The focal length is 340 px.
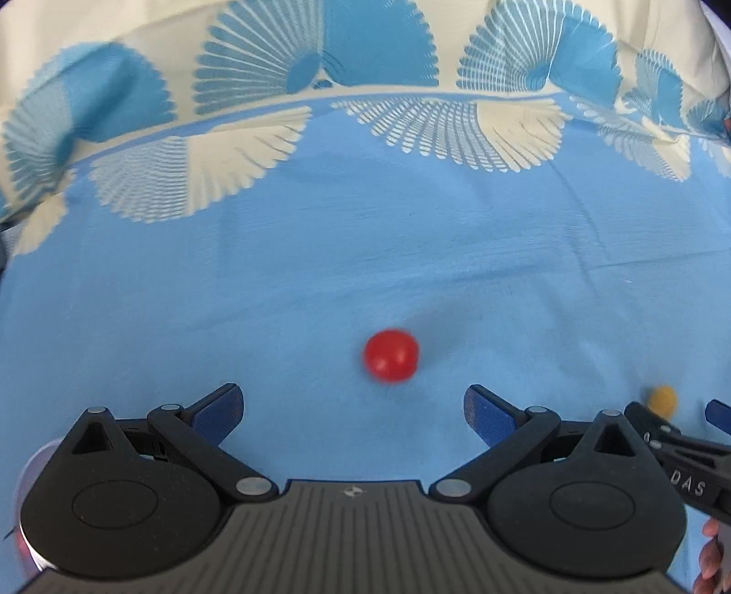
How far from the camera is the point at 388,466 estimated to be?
0.170 m

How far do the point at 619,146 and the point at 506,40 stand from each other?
0.189m

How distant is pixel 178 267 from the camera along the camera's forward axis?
23.5 centimetres

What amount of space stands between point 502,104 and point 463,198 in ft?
0.564

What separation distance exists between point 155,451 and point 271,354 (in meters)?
0.124

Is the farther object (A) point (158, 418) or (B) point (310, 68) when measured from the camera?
(B) point (310, 68)

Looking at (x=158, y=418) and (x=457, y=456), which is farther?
(x=457, y=456)

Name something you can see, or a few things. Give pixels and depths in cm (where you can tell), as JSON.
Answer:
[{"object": "small round red fruit", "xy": [391, 355], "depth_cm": 18.0}, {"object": "yellow-orange fruit", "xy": [663, 399]}, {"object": "light blue cloth", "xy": [319, 255], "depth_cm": 23.4}]

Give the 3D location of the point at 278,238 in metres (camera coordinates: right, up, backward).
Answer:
(-0.058, 0.049, -0.243)

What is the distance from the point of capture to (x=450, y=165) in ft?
0.879

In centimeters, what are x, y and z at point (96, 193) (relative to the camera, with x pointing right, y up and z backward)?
(-27.7, 11.9, -26.9)

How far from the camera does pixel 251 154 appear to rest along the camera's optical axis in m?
0.288

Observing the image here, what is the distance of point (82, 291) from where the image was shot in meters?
0.228

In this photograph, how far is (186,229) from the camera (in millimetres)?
253

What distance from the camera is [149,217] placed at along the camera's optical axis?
259 mm

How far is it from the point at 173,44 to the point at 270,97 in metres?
0.129

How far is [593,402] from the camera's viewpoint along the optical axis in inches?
6.82

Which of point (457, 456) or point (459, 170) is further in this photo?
point (459, 170)
